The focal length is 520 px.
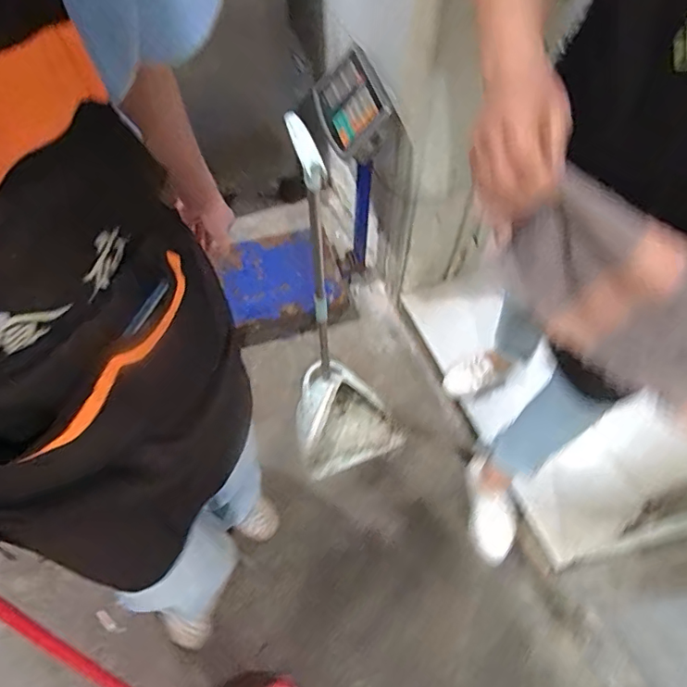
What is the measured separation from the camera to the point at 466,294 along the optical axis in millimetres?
1515

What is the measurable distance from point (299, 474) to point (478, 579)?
0.474 meters

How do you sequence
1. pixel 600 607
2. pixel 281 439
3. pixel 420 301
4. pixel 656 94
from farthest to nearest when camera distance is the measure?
pixel 420 301, pixel 281 439, pixel 600 607, pixel 656 94

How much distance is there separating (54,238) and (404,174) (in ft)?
3.386

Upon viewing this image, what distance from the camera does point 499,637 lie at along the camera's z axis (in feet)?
3.675

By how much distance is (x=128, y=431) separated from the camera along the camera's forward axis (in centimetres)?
52.8

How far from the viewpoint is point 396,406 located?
4.738 ft

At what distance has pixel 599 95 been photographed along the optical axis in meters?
0.631

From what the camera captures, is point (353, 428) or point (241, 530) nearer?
point (241, 530)

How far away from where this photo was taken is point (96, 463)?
0.519 meters

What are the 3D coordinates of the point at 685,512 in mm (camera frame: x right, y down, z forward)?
(648, 320, 979)

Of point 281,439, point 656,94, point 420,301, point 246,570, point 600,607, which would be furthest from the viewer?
point 420,301

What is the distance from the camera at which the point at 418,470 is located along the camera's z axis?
1.300 metres

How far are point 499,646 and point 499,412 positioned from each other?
57.7 centimetres

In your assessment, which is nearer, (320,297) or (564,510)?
(320,297)

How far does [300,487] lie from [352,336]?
0.519 meters

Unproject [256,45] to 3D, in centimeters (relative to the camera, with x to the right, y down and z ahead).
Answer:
(-25.9, -88.2, 153.1)

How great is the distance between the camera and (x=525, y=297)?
0.511 meters

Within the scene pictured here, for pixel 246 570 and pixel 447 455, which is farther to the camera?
pixel 447 455

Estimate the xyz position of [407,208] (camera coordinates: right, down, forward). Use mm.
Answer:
(154, -322, 1235)

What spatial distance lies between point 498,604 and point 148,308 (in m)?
1.052

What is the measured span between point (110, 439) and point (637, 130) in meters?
0.693

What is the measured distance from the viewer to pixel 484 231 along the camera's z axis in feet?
4.631
